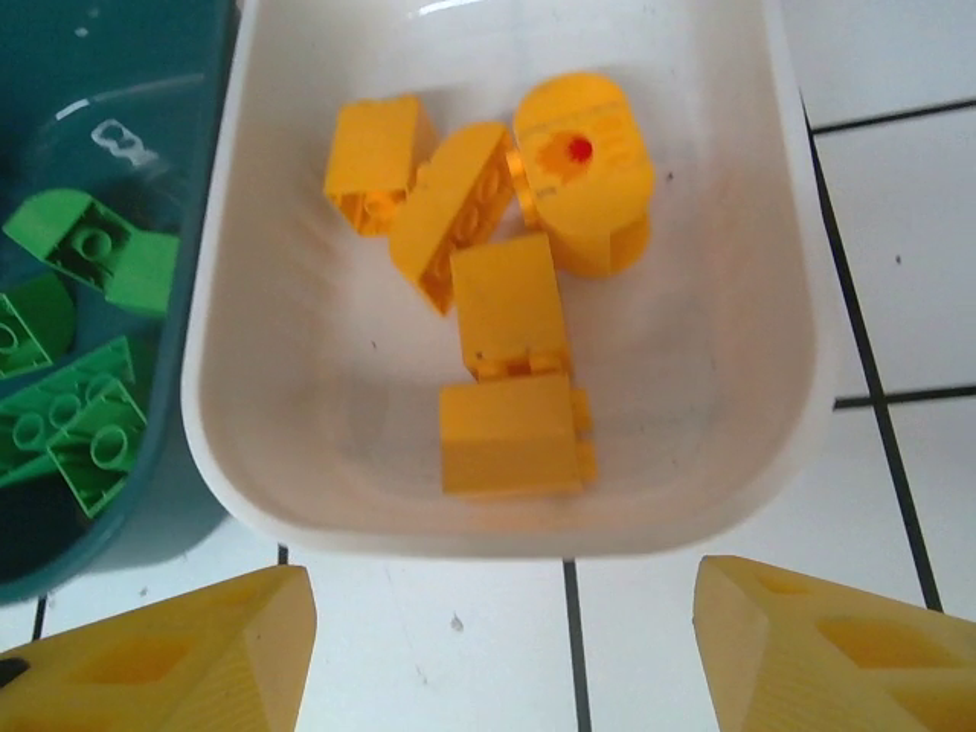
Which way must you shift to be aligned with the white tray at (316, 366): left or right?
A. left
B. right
A. left

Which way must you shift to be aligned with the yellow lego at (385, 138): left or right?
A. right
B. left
B. left

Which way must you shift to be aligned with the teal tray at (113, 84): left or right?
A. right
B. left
B. left

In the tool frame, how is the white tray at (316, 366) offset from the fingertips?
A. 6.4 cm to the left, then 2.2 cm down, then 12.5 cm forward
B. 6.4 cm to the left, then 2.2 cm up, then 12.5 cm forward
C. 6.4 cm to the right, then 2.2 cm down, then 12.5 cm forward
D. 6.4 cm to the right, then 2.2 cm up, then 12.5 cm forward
A. 6.4 cm to the left, then 2.2 cm down, then 12.5 cm forward

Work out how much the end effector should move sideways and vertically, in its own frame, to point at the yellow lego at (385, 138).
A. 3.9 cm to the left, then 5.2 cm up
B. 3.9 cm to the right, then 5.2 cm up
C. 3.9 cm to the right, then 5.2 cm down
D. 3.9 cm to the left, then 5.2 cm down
A. 3.9 cm to the left, then 5.2 cm up

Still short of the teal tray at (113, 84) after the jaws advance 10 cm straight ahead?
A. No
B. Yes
B. Yes

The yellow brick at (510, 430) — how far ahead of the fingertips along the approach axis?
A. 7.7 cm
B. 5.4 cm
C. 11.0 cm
A. 7.7 cm

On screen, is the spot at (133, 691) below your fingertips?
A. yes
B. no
A. yes

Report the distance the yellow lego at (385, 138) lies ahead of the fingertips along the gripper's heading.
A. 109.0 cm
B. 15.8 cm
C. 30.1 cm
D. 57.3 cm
B. 15.8 cm

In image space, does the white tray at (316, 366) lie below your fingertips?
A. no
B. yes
A. no

